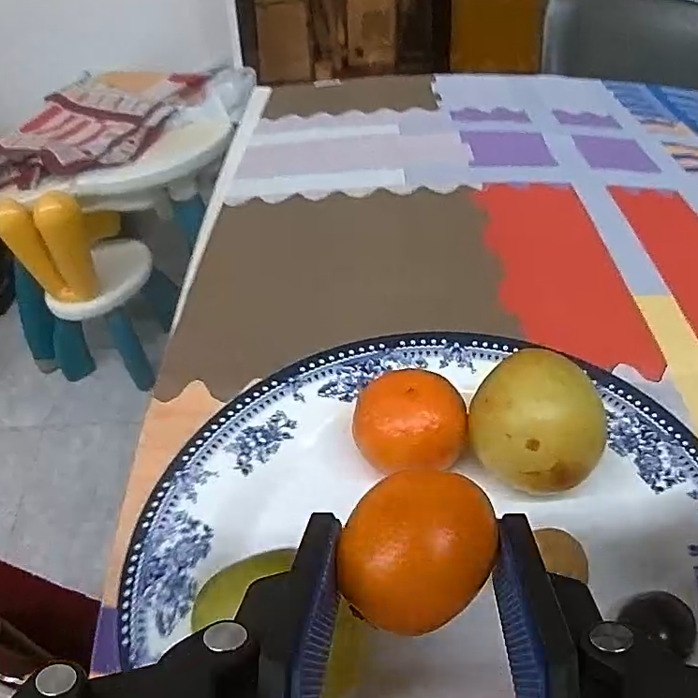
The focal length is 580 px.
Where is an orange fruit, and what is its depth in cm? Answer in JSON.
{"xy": [415, 552], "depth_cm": 9.7}
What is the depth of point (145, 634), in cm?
15.2
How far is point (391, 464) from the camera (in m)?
0.189
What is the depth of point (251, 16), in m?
0.981
